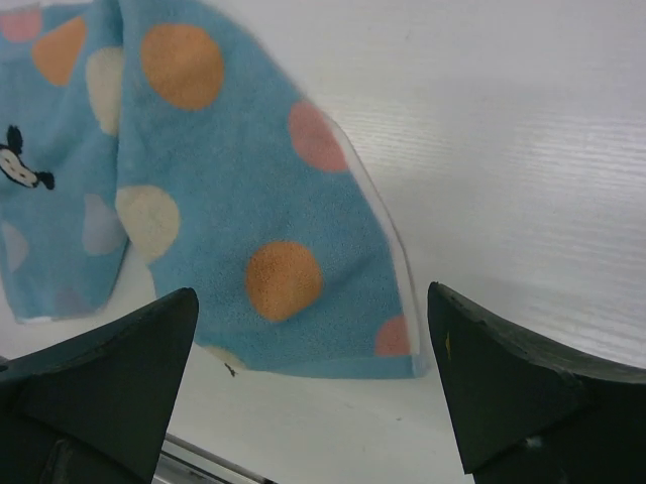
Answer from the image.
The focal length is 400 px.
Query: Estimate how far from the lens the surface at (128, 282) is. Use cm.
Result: 29.0 centimeters
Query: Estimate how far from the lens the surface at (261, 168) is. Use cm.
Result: 23.7 centimeters
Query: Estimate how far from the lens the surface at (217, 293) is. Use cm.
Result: 25.2 centimeters
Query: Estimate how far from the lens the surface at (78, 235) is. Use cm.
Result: 30.2 centimeters
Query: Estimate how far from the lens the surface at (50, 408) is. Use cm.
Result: 7.0 centimeters
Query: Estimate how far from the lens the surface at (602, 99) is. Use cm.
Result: 17.7 centimeters
